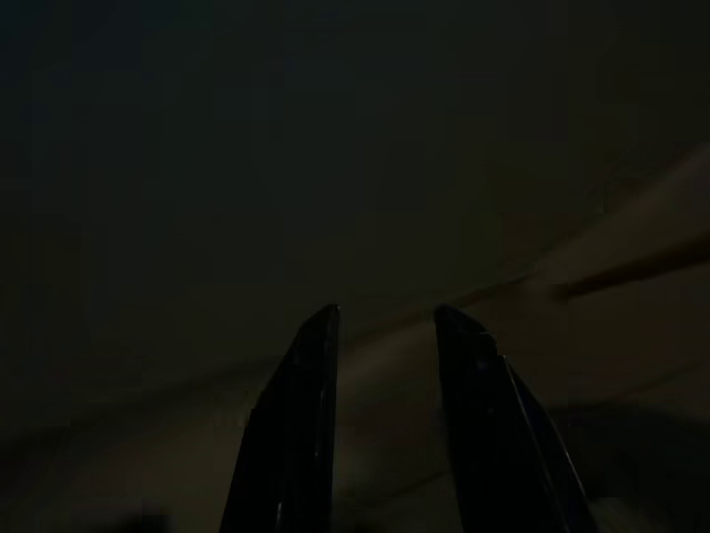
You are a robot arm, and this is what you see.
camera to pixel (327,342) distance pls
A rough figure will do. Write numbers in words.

nine centimetres

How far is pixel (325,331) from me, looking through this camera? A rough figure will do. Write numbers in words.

ten centimetres

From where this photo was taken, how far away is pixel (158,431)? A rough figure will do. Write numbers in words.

eighty-two centimetres

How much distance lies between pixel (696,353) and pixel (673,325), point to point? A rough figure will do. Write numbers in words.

six centimetres

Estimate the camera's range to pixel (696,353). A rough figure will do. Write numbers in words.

eighty-two centimetres

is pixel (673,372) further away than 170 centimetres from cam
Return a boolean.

false

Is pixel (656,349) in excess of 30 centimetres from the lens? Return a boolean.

true

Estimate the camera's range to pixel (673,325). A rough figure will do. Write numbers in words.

eighty-four centimetres

